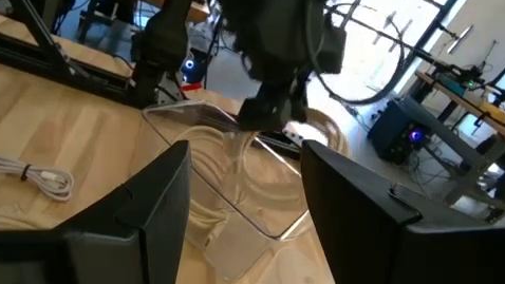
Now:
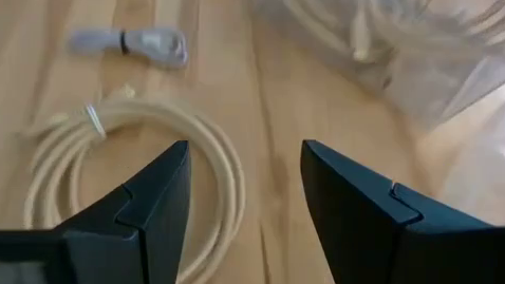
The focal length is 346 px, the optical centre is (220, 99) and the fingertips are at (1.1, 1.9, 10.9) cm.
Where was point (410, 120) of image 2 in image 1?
[217, 277]
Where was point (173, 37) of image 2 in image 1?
[65, 179]
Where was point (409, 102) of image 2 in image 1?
[217, 262]
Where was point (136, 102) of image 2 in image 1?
[20, 217]
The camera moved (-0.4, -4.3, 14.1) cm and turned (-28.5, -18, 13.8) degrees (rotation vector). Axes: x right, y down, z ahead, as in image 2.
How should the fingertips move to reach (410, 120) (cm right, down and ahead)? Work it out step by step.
In image 1: (217, 277)
Lens distortion: small
Corrected for the turn = (217, 277) rotated by (28.5, 18, -13.8) degrees = (345, 79)
Shift in x = 345 - 410 = -65 px
Pixels from centre = 345 - 220 = 125 px
Depth = (focal length * move right - pixels from centre * move ahead) / shift = (346 * (-0.4) - 125 * 14.1) / (-65) = (-138.4 - 1762.5) / (-65) = -1900.9 / (-65) = 29.2 cm
Right of the camera ≈ 16.2 cm
Down from the camera ≈ 1.8 cm
Offset = (right, down, depth) - fingertips = (16.2, 1.8, 29.2) - (1.1, 1.9, 10.9) = (15.1, -0.1, 18.3) cm
Would closing now pinch that exact spot? no
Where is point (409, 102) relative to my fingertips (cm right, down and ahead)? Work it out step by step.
In image 1: (217, 262)
Lens distortion: small
Corrected for the turn = (217, 262) rotated by (28.5, 18, -13.8) degrees = (343, 66)
Shift in x = 343 - 409 = -66 px
Pixels from centre = 343 - 220 = 123 px
Depth = (focal length * move right - pixels from centre * move ahead) / shift = (346 * (-0.4) - 123 * 14.1) / (-66) = (-138.4 - 1734.3) / (-66) = -1872.7 / (-66) = 28.4 cm
Right of the camera = (x - centre x) * depth / focal length = (409 - 220) * 28.4 / 346 = 15.5 cm
Down from the camera = (y - centre y) * depth / focal length = (102 - 99) * 28.4 / 346 = 0.2 cm
Offset = (right, down, depth) - fingertips = (15.5, 0.2, 28.4) - (1.1, 1.9, 10.9) = (14.4, -1.7, 17.5) cm
Would closing now pinch that exact spot? no
